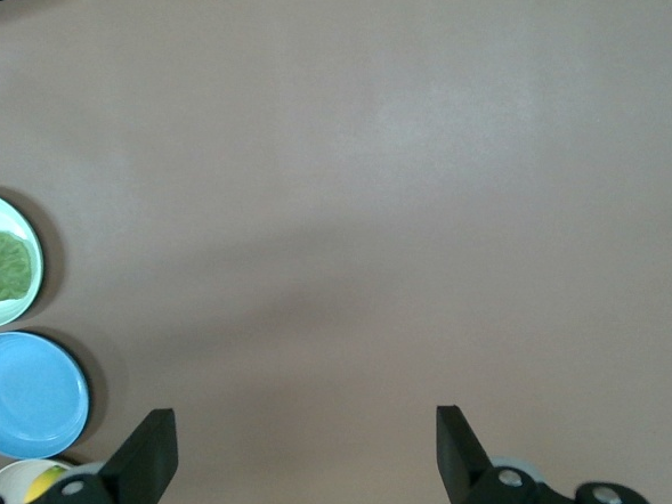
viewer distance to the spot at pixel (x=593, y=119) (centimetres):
55.0
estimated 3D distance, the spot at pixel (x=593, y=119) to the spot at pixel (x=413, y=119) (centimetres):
22.6
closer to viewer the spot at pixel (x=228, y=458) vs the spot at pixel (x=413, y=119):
spot at pixel (x=413, y=119)
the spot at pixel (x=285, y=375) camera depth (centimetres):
63.1
